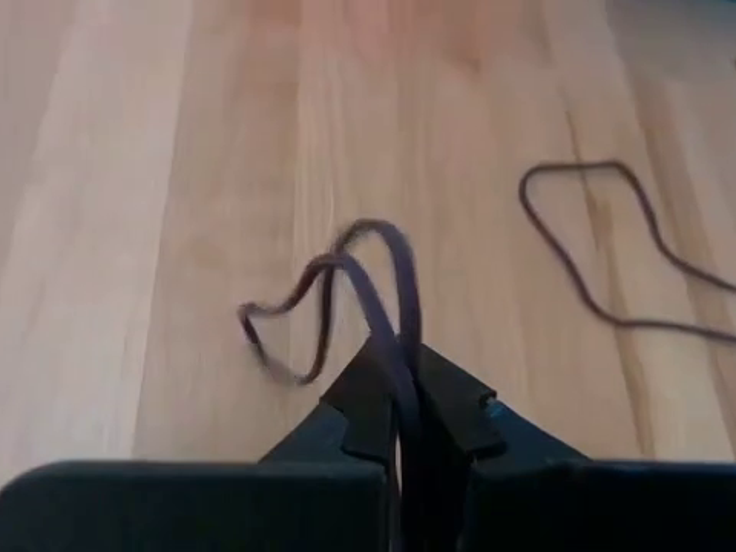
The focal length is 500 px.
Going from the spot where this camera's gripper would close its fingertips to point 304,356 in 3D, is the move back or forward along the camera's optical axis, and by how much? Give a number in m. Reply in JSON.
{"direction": "forward", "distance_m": 0.063}

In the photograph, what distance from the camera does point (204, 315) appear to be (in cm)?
16.8

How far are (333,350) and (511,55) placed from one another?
0.629 ft

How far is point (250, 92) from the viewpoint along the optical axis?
0.21 meters

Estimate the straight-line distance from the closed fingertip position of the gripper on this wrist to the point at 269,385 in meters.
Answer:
0.07

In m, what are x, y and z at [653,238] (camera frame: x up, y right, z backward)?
(0.018, 0.139, -0.246)

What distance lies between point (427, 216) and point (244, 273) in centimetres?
8.0

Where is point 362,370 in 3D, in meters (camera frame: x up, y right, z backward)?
(-0.017, -0.001, -0.087)

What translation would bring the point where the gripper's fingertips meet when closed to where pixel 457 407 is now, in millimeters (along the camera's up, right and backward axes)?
(1, 8, 36)

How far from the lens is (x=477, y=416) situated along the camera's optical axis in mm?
70

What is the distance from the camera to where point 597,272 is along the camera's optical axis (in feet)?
0.74

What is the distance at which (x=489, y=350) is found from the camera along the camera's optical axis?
196 mm

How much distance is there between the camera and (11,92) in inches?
6.99

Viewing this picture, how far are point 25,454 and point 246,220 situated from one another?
102mm

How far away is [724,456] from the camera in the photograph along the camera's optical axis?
20.9cm

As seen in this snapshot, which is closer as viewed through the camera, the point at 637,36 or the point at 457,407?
the point at 457,407

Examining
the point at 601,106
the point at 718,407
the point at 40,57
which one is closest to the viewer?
the point at 40,57

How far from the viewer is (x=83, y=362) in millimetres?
151

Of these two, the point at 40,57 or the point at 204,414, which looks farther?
the point at 40,57

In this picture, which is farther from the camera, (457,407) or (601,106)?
(601,106)

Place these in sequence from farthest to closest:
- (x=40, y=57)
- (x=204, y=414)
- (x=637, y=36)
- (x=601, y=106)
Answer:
(x=637, y=36), (x=601, y=106), (x=40, y=57), (x=204, y=414)

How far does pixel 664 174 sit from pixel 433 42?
140mm

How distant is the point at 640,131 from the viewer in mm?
274

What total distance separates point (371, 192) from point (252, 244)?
5.6cm

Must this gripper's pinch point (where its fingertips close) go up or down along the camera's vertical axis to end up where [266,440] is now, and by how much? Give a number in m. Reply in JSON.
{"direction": "down", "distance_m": 0.033}

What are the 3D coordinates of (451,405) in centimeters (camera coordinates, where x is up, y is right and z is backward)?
(-1.9, 1.2, -7.4)

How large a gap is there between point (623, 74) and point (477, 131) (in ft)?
0.38
